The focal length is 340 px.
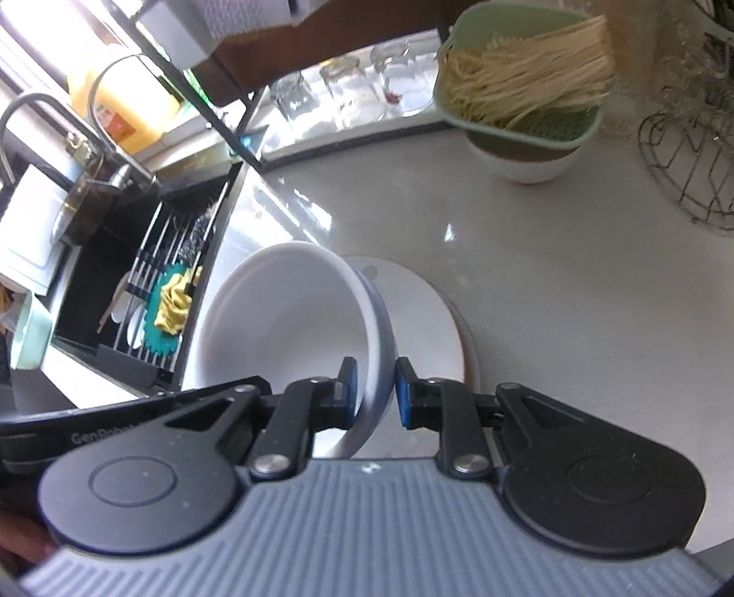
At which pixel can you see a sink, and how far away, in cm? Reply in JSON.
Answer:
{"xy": [91, 283], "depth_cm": 73.8}

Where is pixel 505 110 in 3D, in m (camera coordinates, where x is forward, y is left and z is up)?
(0.227, -0.105, 0.134)

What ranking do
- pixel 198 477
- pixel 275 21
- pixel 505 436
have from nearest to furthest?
pixel 198 477
pixel 505 436
pixel 275 21

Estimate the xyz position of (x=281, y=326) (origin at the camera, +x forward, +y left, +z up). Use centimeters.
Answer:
(18.0, 4.9, -2.4)

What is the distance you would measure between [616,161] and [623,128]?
43 mm

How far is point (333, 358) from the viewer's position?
172 millimetres

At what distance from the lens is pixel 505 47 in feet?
0.696

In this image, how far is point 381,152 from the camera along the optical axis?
0.385 m

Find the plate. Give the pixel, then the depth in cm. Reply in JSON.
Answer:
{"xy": [422, 312], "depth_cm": 23.7}

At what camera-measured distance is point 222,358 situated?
6.58 inches

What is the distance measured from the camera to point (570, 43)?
16.0cm

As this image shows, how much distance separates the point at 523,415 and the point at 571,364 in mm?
192

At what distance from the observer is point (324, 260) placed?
0.142 meters

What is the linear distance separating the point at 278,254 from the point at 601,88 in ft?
0.756

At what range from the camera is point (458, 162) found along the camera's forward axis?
33.8 centimetres

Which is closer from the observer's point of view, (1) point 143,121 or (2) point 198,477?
(2) point 198,477

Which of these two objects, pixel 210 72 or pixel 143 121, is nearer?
pixel 210 72

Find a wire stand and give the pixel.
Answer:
(688, 160)

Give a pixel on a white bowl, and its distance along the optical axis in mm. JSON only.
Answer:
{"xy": [527, 170], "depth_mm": 243}

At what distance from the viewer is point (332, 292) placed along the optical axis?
0.163 m

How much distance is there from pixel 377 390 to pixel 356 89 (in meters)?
0.405
